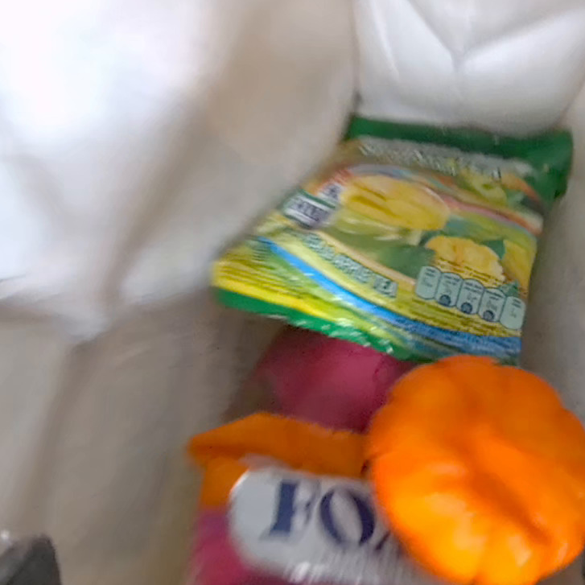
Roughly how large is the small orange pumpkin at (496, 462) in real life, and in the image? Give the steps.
True size: about 6.6 cm
Edge pixels: (393, 530), (572, 414)
Apparent size = sqrt((572 - 393)^2 + (530 - 414)^2) = 213 px
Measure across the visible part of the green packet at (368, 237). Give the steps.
True size: about 12.2 cm
Edge pixels: (250, 231), (536, 247)
Apparent size = sqrt((536 - 250)^2 + (247 - 231)^2) = 286 px
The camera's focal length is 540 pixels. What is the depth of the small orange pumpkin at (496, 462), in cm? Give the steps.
Depth = focal length * true size / apparent size = 540 * 6.6 / 213 = 16.7 cm
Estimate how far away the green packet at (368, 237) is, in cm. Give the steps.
Depth = focal length * true size / apparent size = 540 * 12.2 / 286 = 23.0 cm
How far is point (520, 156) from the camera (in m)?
0.283
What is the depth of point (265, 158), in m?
0.234
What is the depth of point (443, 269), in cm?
20.8
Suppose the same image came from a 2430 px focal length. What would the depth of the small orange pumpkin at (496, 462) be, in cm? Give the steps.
Depth = focal length * true size / apparent size = 2430 * 6.6 / 213 = 75.3 cm
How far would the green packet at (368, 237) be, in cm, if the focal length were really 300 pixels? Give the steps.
Depth = focal length * true size / apparent size = 300 * 12.2 / 286 = 12.8 cm
